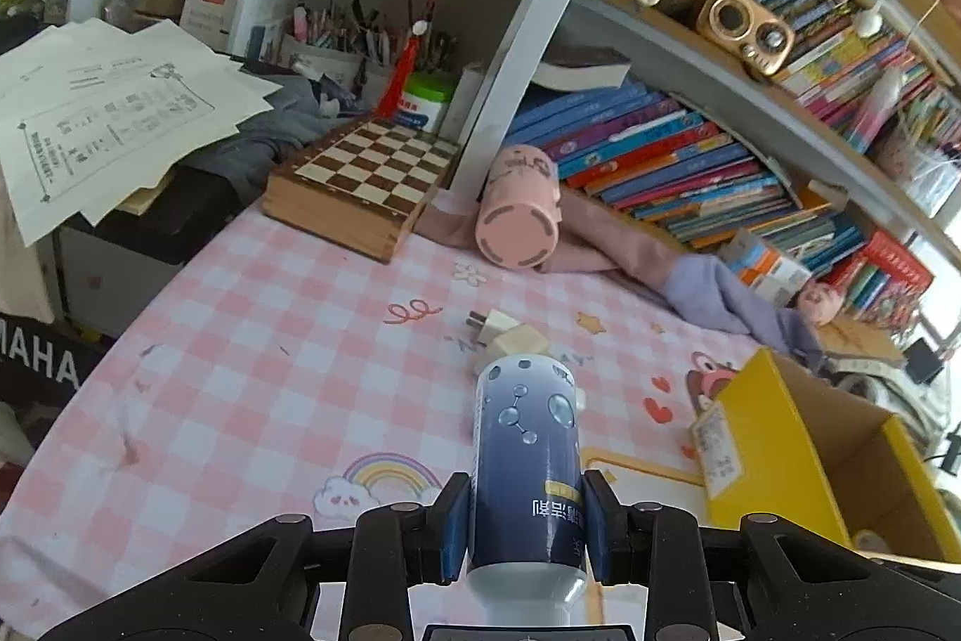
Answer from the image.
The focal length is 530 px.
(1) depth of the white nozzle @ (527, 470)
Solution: around 131 mm
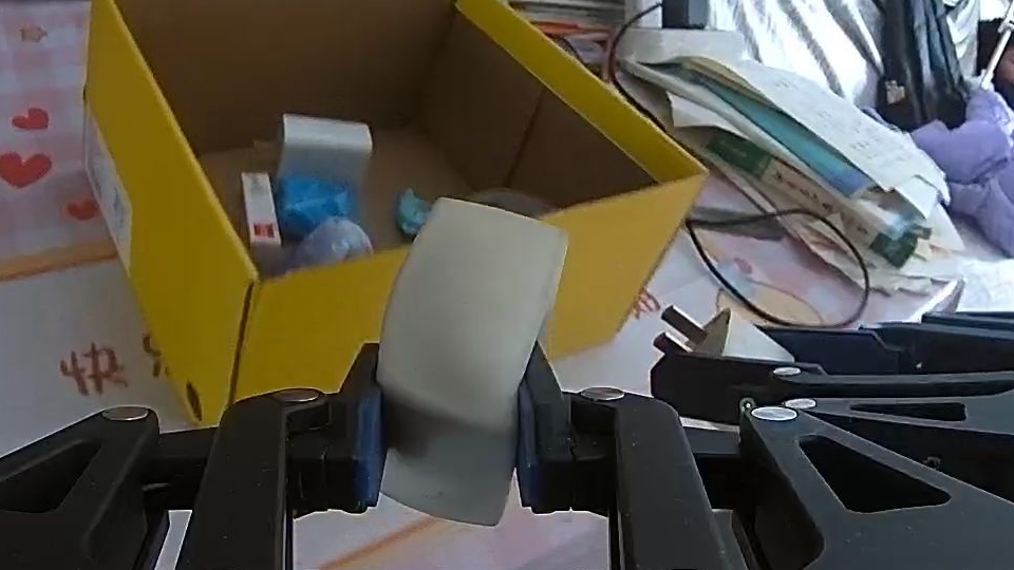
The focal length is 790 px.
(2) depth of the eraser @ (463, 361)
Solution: around 114 mm
